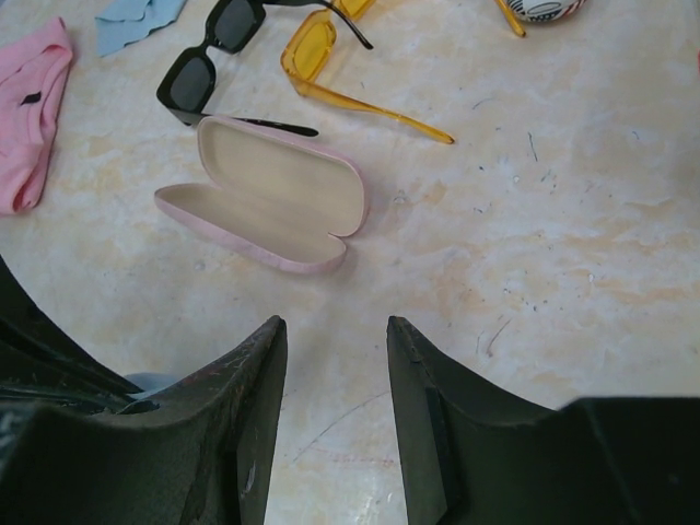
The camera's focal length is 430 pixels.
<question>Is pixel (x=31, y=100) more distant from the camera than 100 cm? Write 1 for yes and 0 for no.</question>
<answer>0</answer>
